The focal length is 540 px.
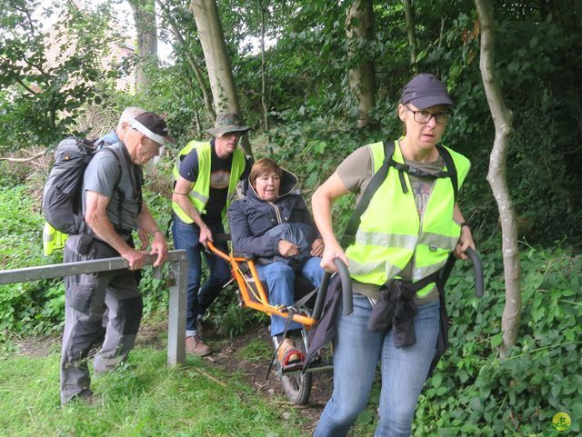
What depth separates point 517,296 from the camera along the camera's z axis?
3293 millimetres

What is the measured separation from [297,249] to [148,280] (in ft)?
8.63

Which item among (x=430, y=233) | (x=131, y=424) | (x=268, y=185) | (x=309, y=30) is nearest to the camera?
(x=430, y=233)

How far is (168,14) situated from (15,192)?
5526mm

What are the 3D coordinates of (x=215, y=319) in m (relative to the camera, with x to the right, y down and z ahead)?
(-0.76, 1.01, 5.42)

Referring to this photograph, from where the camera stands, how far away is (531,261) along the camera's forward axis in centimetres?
404

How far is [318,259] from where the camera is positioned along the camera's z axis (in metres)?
4.10

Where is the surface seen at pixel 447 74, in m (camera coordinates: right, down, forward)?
(1.52, -1.41, 5.26)

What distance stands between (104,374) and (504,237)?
283 centimetres

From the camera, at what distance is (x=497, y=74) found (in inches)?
185

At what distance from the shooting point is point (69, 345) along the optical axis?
349 cm

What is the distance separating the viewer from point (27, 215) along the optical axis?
8.98 meters

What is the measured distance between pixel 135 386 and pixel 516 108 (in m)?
5.87

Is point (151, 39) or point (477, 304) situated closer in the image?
point (477, 304)

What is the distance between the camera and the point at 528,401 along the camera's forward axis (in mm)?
3193

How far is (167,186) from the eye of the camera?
28.8 feet

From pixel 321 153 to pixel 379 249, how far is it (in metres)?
2.82

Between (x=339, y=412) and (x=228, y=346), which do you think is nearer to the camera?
(x=339, y=412)

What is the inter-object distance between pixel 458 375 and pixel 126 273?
2.32 meters

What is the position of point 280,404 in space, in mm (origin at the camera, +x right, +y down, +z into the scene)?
(-76, 1357, 3939)

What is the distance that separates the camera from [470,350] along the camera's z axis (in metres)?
3.51

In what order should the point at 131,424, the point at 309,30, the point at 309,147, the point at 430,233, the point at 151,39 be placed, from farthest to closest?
the point at 151,39 > the point at 309,30 > the point at 309,147 > the point at 131,424 > the point at 430,233

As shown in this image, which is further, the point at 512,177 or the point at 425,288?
the point at 512,177
